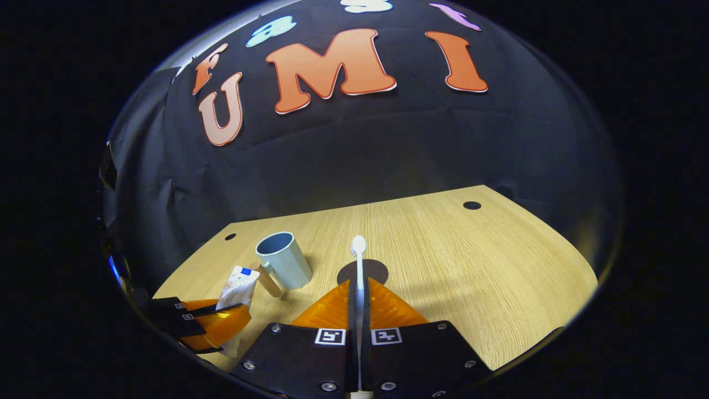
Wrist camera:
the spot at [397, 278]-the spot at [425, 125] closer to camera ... The spot at [397, 278]
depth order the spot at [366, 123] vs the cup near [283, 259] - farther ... The spot at [366, 123]
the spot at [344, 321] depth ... 0.081 m
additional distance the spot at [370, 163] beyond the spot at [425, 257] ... 0.229 m
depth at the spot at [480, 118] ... 0.355 m
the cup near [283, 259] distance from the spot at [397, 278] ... 0.168 m
